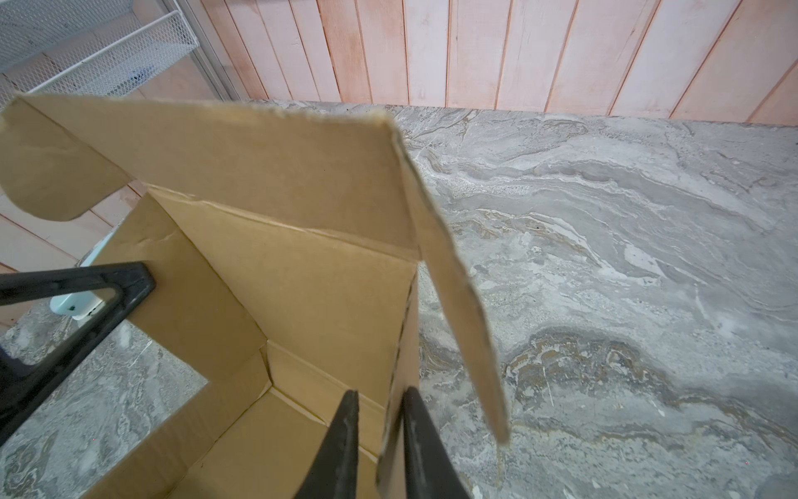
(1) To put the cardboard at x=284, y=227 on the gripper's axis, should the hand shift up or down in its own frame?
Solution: up
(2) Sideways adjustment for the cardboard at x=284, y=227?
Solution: 3.9 centimetres left
